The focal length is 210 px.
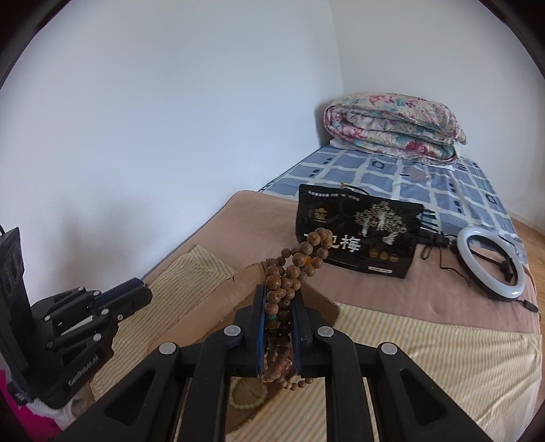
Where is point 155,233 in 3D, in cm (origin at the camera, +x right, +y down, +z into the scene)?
(-29.9, -0.6, 46.6)

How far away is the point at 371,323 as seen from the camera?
0.29 metres

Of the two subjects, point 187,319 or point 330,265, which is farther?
point 330,265

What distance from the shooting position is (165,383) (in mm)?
46

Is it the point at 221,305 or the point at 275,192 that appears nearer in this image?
the point at 221,305

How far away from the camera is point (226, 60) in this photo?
1.447 ft

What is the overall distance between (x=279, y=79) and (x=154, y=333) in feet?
2.95

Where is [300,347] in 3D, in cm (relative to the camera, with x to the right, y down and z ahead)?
(1.0, 4.3, 7.2)

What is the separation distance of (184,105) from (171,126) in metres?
0.07

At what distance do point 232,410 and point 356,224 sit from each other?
36.8cm

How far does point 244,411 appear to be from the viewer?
0.689ft

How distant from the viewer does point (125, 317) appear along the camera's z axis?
0.424 feet

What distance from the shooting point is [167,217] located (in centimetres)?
48.4

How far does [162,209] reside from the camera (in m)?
0.47

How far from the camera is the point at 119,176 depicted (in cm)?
34.7

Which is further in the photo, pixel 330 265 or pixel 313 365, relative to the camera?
pixel 330 265

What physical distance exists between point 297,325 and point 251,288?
0.958 ft
